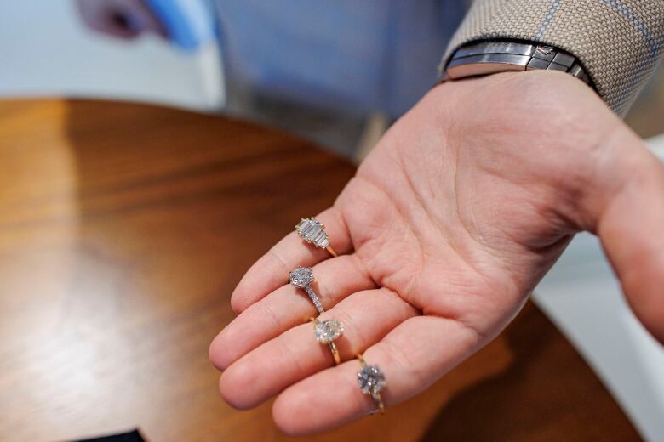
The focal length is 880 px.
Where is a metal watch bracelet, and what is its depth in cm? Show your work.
Pixel: (510, 59)
Opposite edges: (450, 59), (580, 63)
Size in pixels = √((580 - 450)² + (63 - 59)²) = 130 px
Real size ≈ 4.9 cm
Depth = focal length · real size / size in pixels = 880 · 4.9 / 130 = 33.2 cm
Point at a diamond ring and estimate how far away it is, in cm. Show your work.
Pixel: (371, 382)
Opposite edges: (360, 354), (384, 413)
Size in pixels = √((384 - 360)² + (413 - 354)²) = 64 px
Real size ≈ 2.1 cm
Depth = focal length · real size / size in pixels = 880 · 2.1 / 64 = 28.9 cm
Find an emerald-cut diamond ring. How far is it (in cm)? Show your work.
Pixel: (314, 234)
Opposite edges: (300, 220), (335, 253)
Size in pixels = √((335 - 300)² + (253 - 220)²) = 48 px
Real size ≈ 1.8 cm
Depth = focal length · real size / size in pixels = 880 · 1.8 / 48 = 33.0 cm
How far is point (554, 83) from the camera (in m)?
0.302
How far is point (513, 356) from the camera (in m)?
0.356
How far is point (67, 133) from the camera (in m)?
0.431
